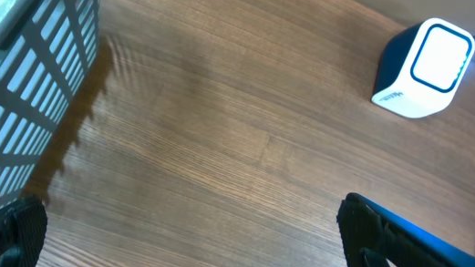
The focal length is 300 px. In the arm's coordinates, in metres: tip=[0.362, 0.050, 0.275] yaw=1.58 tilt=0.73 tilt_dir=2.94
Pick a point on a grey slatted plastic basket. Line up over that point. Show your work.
Grey slatted plastic basket: at (7, 16)
Spot straight below the gripper: (150, 188)
Offset right in the image ~ -0.066 m
Offset up in the image ~ 0.067 m
Image right, in the arm's axes = (cos(yaw), sin(yaw)) = (cos(1.58), sin(1.58)) = (-0.009, 1.000)
Image up, in the arm's axes = (-sin(yaw), cos(yaw)) = (-1.000, -0.009)
Move = offset right * image right + offset up * image up = -0.066 * (-0.009, 1.000) + 0.067 * (-1.000, -0.009) = (-0.066, -0.067) m
New position = tip + move = (0.362, 0.050) + (-0.066, -0.067) = (0.296, -0.017) m
Length of the move = sqrt((-0.066)**2 + (-0.067)**2) = 0.094 m
Lined up before the move (within 0.02 m)? 0.094 >= 0.02, so no
